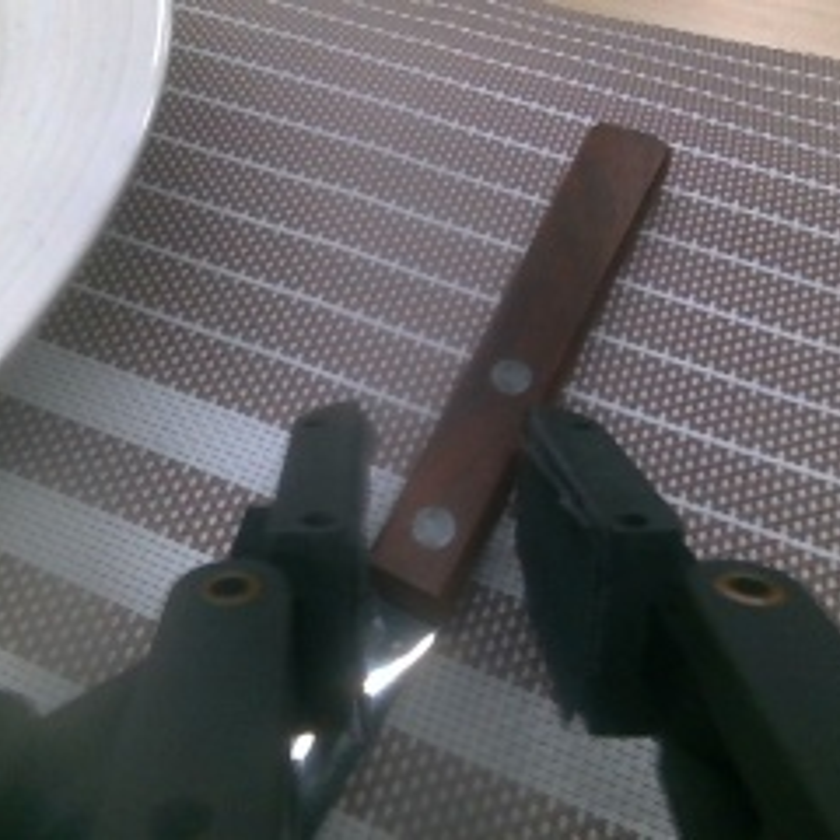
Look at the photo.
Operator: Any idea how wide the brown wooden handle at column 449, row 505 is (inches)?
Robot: approximately 0.5 inches
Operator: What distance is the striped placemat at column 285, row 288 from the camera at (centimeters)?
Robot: approximately 13.2 centimeters
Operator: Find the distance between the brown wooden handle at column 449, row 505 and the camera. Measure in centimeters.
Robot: approximately 9.9 centimeters
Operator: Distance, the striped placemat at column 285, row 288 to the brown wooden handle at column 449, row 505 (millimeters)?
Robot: approximately 53 millimeters
